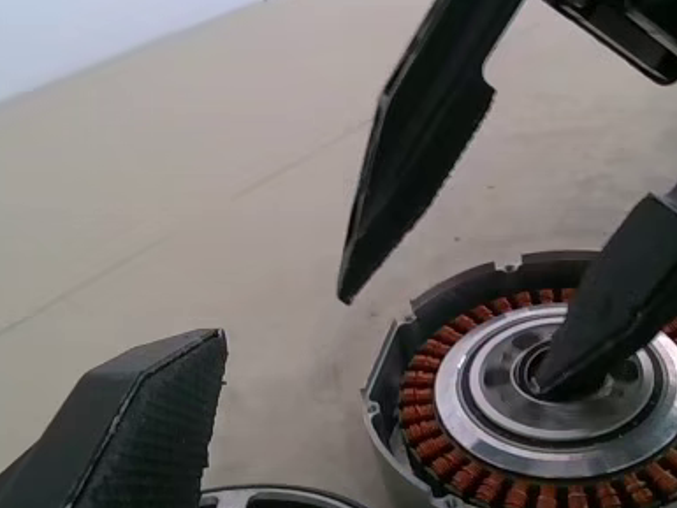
Please report the distance between the lens and point (605, 477).

Maybe 131 millimetres.

Need depth of point (509, 461) from the camera.

That's 140 millimetres.

Depth order question: does point (197, 410) come after point (461, 480) going away from the camera?

No

what is distance of point (192, 464) to the camera

It's roughly 93 millimetres from the lens.

depth of point (153, 262)

303 millimetres from the camera.

